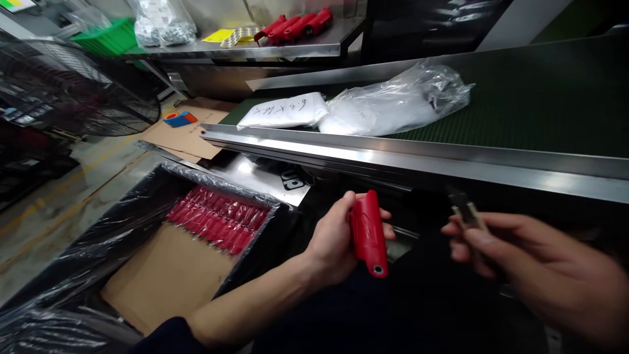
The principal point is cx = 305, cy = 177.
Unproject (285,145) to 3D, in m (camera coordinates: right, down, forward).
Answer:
(-0.049, -0.103, 0.377)

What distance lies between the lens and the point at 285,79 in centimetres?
56.6

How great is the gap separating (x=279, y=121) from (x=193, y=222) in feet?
1.832

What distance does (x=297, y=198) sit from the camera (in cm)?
56.7

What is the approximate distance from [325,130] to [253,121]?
19.0 centimetres

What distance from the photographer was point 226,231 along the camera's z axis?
52.9 centimetres

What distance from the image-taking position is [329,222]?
17.3 centimetres

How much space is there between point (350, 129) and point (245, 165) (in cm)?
52.5

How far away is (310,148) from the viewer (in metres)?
0.345

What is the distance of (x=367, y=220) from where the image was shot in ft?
0.636

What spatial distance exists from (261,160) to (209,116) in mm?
461

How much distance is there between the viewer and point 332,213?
0.593ft

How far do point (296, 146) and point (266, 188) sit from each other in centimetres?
32.5

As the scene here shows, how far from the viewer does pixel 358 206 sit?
21.1cm

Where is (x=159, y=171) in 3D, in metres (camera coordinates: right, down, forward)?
(-0.490, -0.030, 0.526)

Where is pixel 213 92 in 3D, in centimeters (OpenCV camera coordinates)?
(-49.4, -60.7, 83.7)

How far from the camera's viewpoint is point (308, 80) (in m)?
0.540

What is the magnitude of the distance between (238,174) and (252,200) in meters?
0.344
